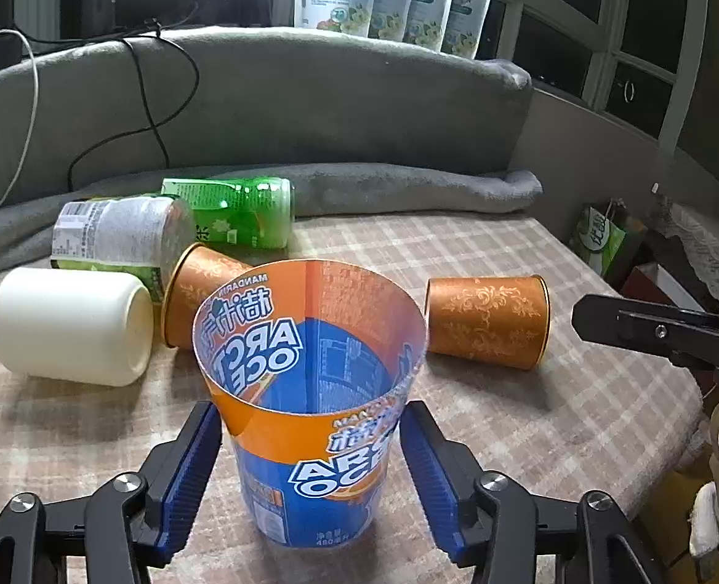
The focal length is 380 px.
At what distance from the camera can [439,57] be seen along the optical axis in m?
0.388

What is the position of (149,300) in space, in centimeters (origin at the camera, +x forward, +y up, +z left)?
(21.2, -0.4, 13.1)

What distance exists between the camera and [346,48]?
0.339 m

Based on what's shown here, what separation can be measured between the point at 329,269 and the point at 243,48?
299 millimetres

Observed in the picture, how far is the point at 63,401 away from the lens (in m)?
0.179

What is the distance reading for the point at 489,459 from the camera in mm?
211

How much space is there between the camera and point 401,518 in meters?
0.175

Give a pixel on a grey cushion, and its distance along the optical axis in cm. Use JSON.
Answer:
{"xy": [226, 105], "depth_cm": 32.7}

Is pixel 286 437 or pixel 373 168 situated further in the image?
pixel 373 168

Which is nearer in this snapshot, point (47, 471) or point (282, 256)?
point (47, 471)

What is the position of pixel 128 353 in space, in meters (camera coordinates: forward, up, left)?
(0.180, -0.033, 0.127)

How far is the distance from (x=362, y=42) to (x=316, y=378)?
0.364 m

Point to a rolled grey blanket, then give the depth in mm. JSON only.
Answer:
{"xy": [411, 187], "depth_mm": 424}

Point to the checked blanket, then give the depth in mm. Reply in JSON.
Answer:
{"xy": [10, 455], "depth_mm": 136}

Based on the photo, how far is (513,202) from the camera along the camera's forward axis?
18.97 inches

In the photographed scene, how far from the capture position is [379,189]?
0.414m

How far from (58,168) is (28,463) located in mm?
290

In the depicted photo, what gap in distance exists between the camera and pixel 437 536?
7.4 cm

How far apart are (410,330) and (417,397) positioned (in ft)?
0.454

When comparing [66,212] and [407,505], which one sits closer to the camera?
[407,505]
